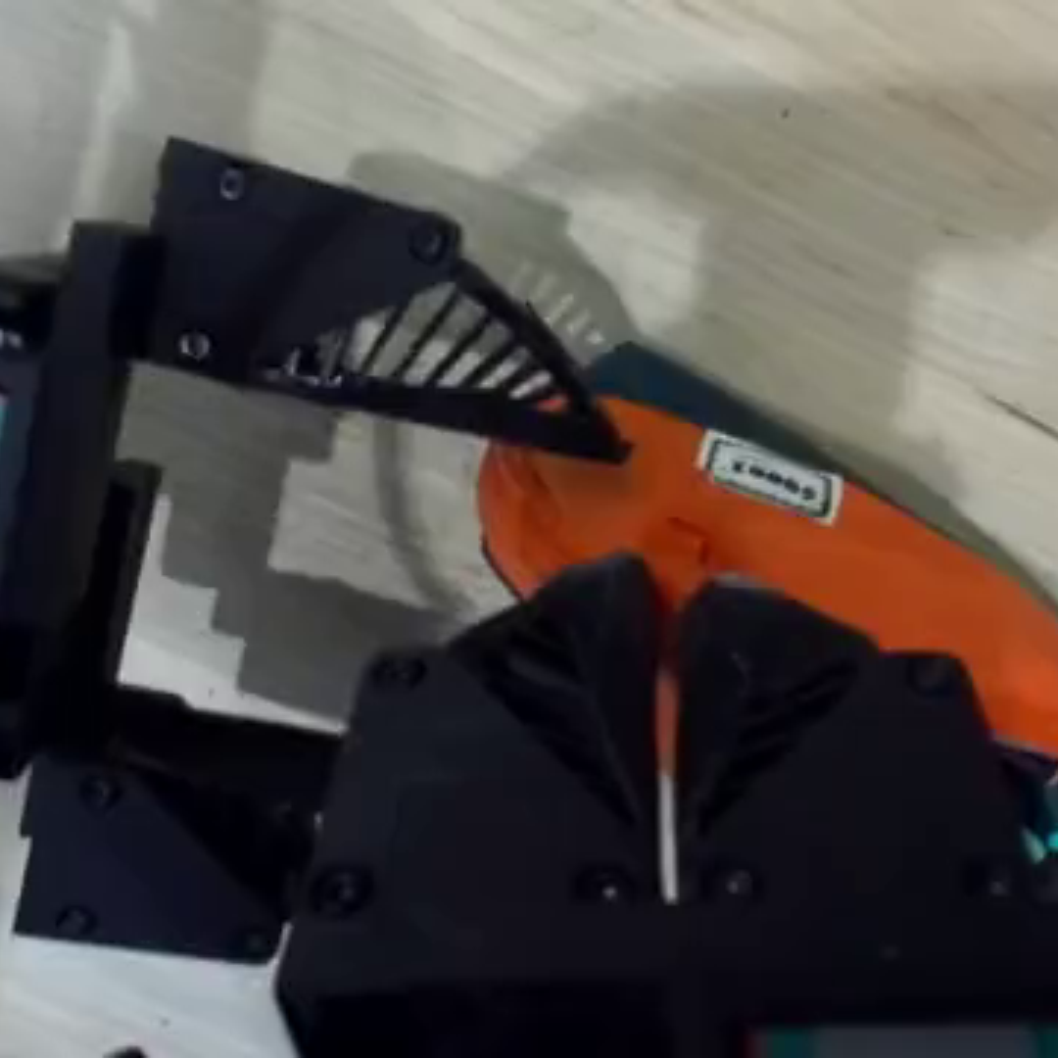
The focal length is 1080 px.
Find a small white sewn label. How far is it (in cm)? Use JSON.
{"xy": [745, 468], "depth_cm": 23.8}
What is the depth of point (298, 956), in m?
0.11
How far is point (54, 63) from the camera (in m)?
0.29
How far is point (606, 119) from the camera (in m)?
0.29
